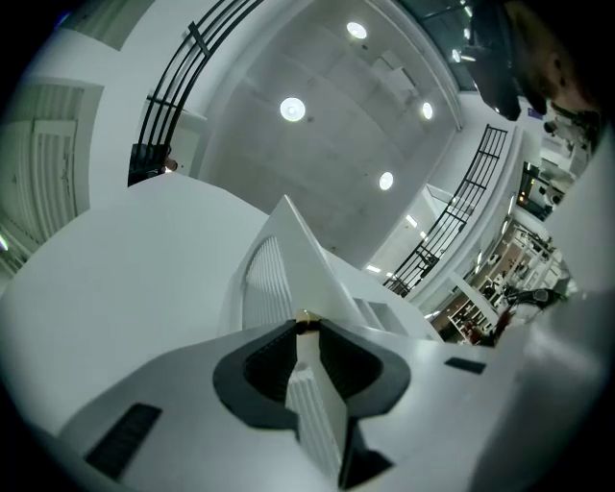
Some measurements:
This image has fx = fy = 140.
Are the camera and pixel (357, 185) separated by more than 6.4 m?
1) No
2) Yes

1) No

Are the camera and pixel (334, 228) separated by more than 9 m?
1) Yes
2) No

2) No

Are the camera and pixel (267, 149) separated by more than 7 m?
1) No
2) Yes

1) No

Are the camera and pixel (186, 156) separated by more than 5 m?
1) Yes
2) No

2) No

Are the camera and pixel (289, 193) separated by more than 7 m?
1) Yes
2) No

2) No

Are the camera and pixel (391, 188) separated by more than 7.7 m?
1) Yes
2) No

2) No

